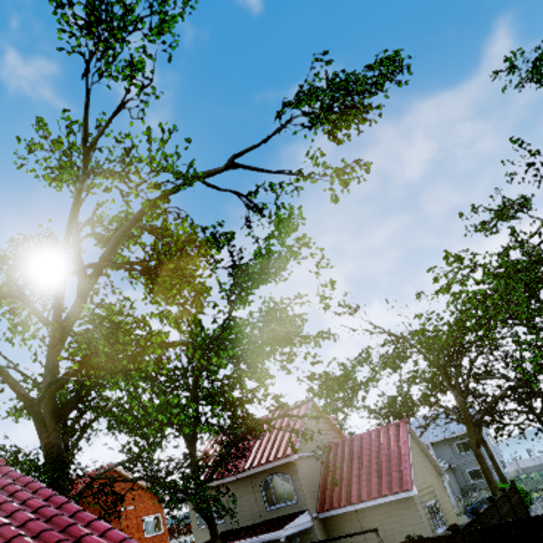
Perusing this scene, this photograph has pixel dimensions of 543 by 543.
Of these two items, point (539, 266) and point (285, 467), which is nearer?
point (539, 266)

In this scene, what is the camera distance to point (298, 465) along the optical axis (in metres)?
25.3

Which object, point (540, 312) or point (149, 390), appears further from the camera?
point (540, 312)

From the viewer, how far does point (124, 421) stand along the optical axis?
1971cm

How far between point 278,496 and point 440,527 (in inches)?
354

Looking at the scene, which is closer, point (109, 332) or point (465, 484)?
point (109, 332)

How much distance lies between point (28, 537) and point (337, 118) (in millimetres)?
21207

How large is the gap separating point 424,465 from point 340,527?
19.3ft

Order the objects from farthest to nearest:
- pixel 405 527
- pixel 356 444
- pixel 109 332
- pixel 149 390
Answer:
pixel 356 444 > pixel 405 527 > pixel 109 332 > pixel 149 390

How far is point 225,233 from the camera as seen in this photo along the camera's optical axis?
69.0 feet

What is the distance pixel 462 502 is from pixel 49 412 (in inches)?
1457

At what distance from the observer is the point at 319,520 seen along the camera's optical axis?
24436 millimetres

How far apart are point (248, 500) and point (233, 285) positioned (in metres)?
16.2

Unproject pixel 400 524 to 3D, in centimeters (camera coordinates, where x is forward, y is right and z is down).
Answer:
(2284, 603, 1219)

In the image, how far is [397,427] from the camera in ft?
87.8

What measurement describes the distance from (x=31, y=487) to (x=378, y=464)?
63.6ft

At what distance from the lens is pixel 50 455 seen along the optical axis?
1705 cm

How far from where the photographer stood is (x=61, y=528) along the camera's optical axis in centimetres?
837

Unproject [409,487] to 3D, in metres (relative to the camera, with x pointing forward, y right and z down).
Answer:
(22.62, 6.35, 10.27)

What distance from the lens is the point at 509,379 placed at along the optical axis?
34.6 meters

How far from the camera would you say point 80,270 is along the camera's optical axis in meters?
20.3

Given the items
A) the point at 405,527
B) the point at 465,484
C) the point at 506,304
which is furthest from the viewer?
the point at 465,484

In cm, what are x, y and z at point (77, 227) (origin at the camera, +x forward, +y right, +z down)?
(2342, -1006, -217)
